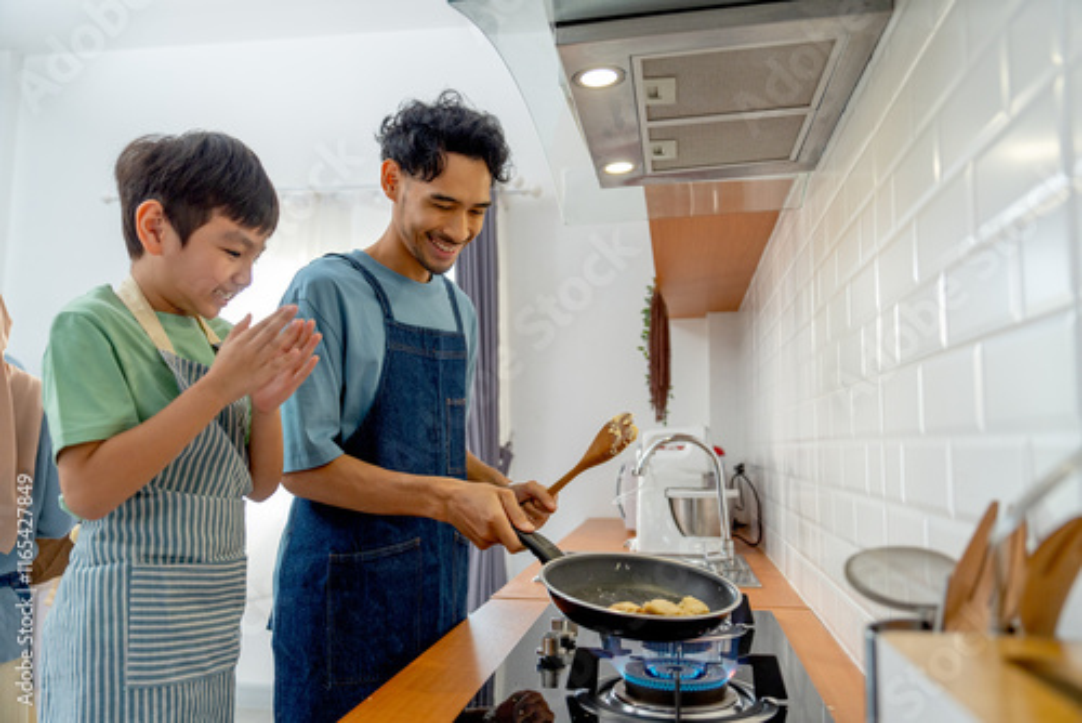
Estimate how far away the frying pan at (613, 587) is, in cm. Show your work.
Opposite edges: (528, 549), (740, 591)
Real span ≈ 28.6 cm
Apparent span = √((740 - 528)² + (591 - 549)²) = 216 px
Focal length ≈ 760 px
Depth = focal length × real span / apparent span = 760 × 28.6 / 216 = 100.6 cm
